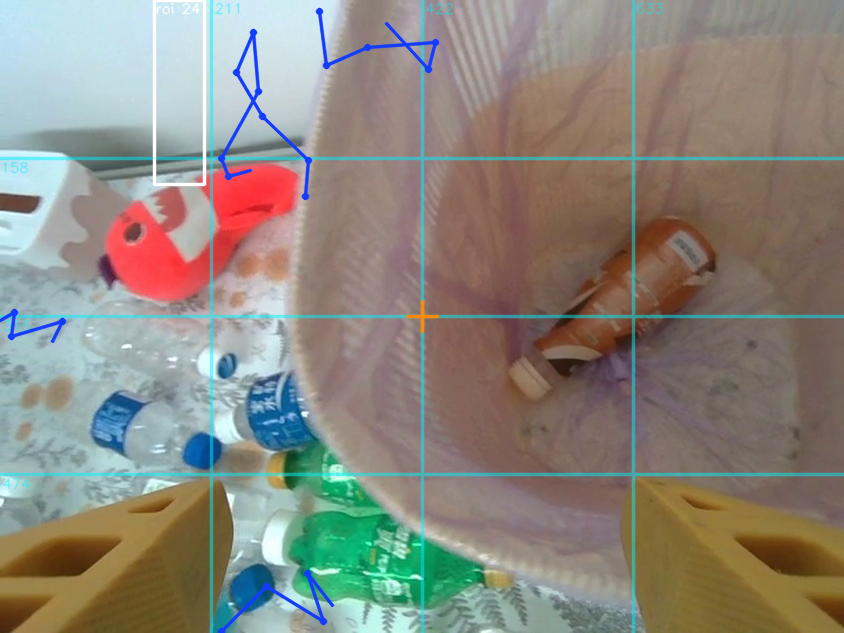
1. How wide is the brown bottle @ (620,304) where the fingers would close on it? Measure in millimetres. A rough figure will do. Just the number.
50
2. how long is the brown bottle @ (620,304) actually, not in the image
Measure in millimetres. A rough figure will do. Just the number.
167
